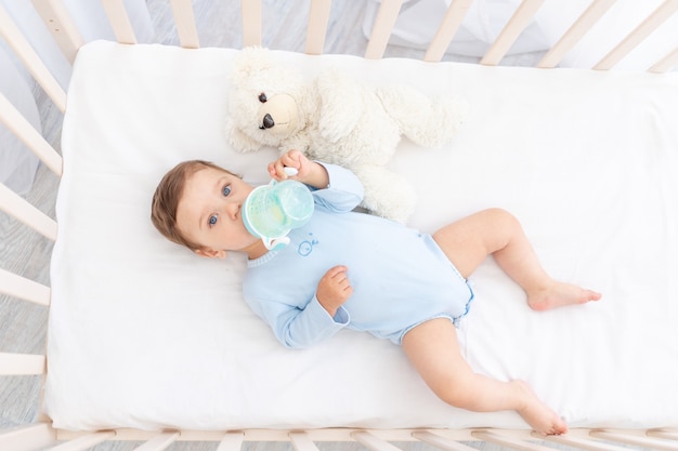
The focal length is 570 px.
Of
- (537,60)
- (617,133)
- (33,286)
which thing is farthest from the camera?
(537,60)

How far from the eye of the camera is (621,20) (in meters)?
1.28

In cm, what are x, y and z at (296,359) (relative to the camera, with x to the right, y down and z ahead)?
(-8, 26, 111)

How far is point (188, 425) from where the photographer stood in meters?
1.08

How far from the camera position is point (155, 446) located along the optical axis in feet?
3.24

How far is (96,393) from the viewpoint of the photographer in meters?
1.07

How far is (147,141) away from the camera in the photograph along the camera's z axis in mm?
1180

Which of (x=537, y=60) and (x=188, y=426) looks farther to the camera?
(x=537, y=60)

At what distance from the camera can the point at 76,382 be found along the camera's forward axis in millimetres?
1075

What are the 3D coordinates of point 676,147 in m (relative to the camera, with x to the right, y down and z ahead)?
(0.73, -0.17, 1.23)

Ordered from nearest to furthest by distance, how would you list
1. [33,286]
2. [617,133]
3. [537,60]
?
[33,286] < [617,133] < [537,60]

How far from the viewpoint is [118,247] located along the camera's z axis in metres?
1.13

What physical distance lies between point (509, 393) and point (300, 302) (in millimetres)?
430

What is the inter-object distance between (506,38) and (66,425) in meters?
1.15

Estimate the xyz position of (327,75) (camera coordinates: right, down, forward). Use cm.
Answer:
(-2, -29, 109)

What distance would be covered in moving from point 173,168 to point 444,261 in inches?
21.6

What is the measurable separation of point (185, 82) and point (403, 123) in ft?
1.53

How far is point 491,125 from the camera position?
4.00 feet

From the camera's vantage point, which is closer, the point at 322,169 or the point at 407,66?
the point at 322,169

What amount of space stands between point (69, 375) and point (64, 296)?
153 millimetres

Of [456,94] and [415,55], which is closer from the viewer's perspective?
[456,94]

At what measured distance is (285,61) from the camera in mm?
1216

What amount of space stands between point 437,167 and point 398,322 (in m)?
0.34
